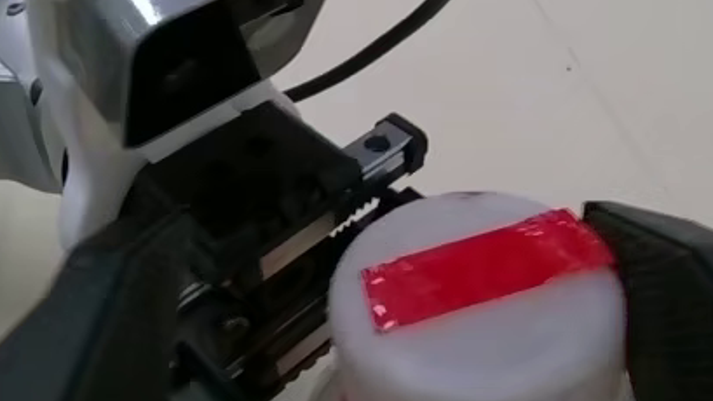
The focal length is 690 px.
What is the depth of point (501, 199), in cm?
10.1
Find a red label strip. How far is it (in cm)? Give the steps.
Pixel: (506, 262)
Endpoints: (369, 301), (595, 234)
Apparent size = √((595 - 369)² + (301 - 234)²) = 236 px
Actual size ≈ 3.1 cm
Distance from the camera = focal length · actual size / apparent size = 690 · 3.1 / 236 = 9.1 cm
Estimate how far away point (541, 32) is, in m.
0.441
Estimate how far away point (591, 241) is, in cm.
9.0
